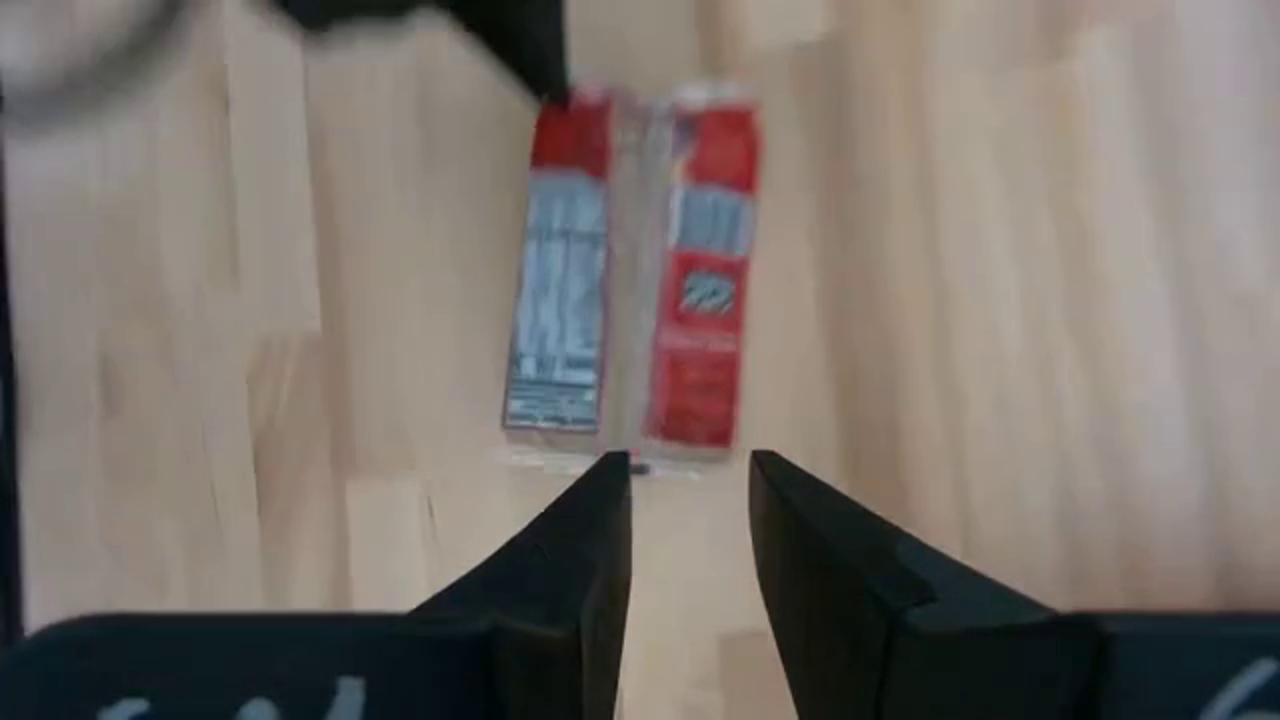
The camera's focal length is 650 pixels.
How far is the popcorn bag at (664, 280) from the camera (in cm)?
28.4
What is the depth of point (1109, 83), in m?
0.281
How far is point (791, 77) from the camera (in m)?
0.305
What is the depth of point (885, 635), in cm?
6.1
